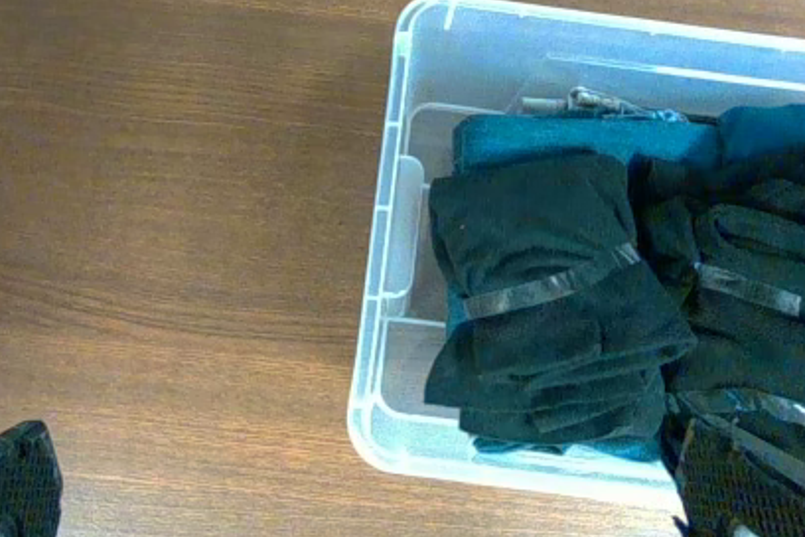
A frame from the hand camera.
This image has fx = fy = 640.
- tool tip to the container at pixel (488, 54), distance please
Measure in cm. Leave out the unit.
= 37.3
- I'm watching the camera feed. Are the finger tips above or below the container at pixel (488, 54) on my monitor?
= below
